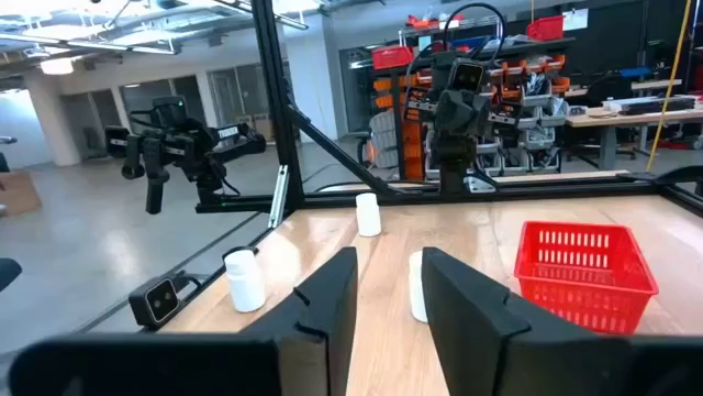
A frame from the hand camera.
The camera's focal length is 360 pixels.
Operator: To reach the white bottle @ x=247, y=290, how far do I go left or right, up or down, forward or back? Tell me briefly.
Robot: Head 14.4 centimeters to the left, 21.0 centimeters down and 28.2 centimeters forward.
